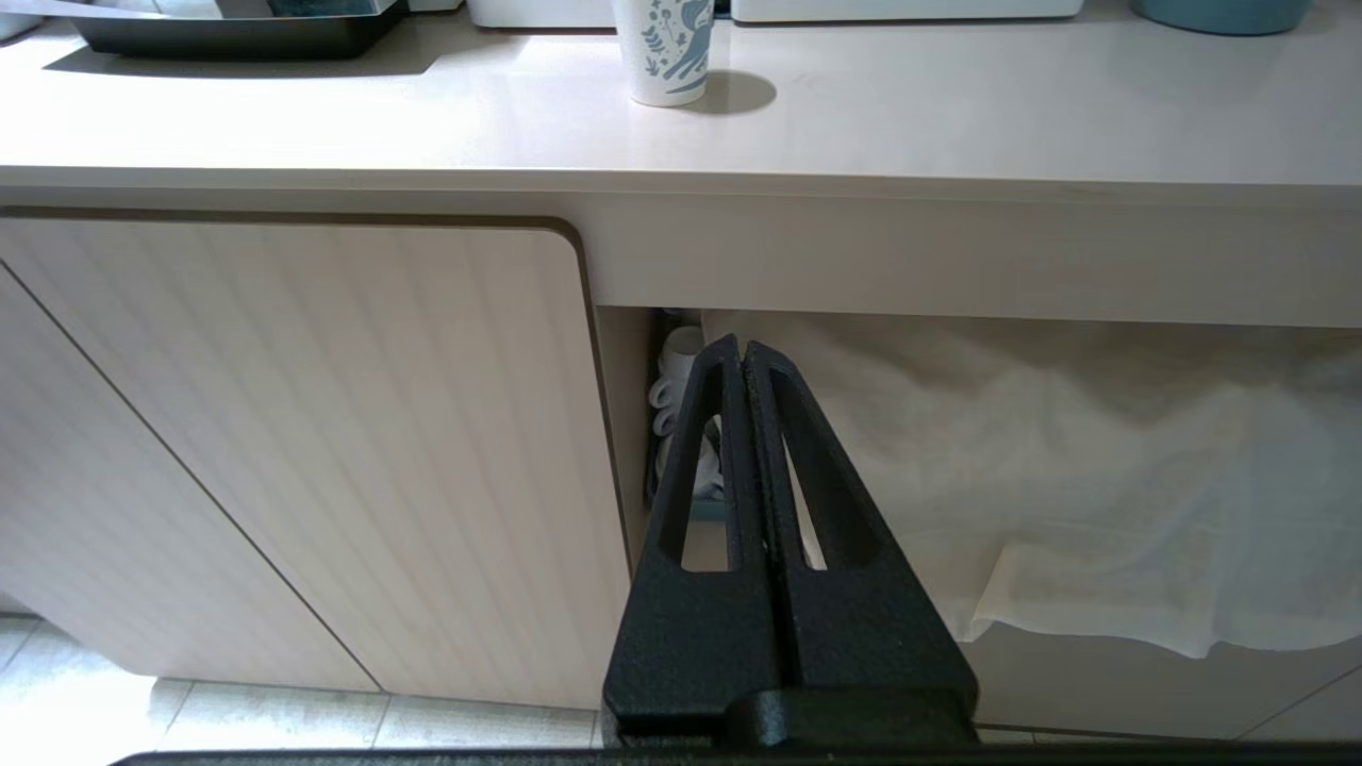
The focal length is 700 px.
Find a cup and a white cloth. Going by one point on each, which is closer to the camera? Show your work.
Cup: at (668, 65), depth ≈ 43.9 cm
White cloth: at (1109, 466), depth ≈ 68.7 cm
Depths: 43.9 < 68.7
Answer: cup
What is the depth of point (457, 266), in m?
0.451
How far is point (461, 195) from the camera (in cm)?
42.3
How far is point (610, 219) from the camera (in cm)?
43.2
